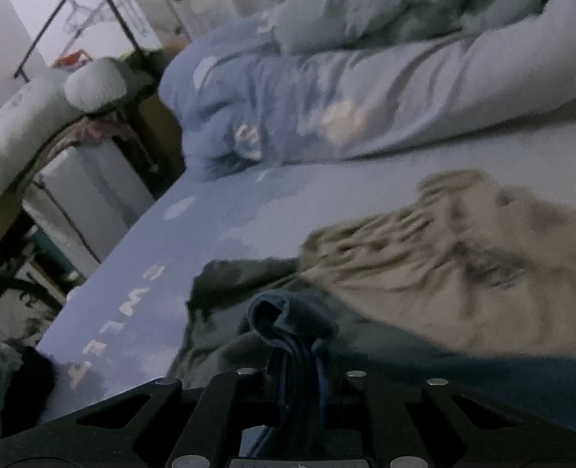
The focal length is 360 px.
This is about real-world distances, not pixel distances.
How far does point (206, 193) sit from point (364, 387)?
781 mm

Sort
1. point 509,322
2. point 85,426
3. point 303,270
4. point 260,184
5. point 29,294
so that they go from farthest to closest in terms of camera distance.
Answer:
1. point 29,294
2. point 260,184
3. point 303,270
4. point 509,322
5. point 85,426

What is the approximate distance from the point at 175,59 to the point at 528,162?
0.853 meters

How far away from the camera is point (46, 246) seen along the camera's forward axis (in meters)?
1.362

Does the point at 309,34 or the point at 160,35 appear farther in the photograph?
the point at 160,35

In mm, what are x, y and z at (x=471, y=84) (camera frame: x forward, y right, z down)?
(433, 244, -207)

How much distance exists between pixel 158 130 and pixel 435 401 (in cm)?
138.8

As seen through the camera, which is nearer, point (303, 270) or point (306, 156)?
point (303, 270)

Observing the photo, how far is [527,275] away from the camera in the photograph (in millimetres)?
244

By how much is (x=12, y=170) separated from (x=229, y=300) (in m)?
1.088

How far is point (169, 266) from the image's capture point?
2.087 ft

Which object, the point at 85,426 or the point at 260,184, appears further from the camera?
the point at 260,184

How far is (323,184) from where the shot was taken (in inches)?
23.55

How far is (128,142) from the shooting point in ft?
4.001

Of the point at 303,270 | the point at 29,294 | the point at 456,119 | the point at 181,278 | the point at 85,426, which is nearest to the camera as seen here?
the point at 85,426

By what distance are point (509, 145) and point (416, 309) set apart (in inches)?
12.88

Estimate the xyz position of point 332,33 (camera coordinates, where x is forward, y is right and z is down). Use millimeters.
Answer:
(586, 76, -354)

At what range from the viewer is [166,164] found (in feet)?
4.398

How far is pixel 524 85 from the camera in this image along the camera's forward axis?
396 mm

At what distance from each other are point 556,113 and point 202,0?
1.211 meters

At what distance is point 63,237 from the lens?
1.155 metres

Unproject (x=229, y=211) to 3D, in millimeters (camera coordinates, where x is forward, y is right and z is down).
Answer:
(692, -109, -42)

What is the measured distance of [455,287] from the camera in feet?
0.879
